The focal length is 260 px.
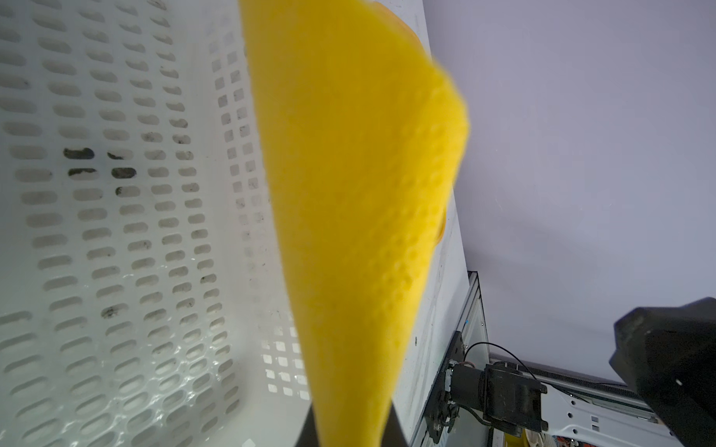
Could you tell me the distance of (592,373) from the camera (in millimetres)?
677

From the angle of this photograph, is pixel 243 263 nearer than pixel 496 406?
Yes

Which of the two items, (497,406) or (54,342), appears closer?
(54,342)

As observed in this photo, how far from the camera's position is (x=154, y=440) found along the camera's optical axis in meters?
0.149

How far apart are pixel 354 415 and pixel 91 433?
0.157 metres

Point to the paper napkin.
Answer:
(351, 195)

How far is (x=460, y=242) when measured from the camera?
64.1cm

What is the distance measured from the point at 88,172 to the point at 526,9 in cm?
67.8

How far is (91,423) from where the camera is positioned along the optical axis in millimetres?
129

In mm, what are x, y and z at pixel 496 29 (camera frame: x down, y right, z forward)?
(-364, 276, 529)

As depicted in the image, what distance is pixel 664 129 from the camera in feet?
1.516

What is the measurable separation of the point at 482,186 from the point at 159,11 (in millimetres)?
653

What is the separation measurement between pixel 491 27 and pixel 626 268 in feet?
1.785

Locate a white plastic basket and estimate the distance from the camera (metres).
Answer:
[108,235], 0.138 metres

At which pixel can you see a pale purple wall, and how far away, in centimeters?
(593,155), 52.2 centimeters

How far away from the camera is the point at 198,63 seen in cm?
17.7

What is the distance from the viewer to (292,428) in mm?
225

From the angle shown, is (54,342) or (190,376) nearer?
(54,342)

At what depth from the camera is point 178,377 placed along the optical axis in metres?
0.160

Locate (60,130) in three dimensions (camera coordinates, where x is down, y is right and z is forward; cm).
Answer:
(-4.2, -14.4, 12.4)
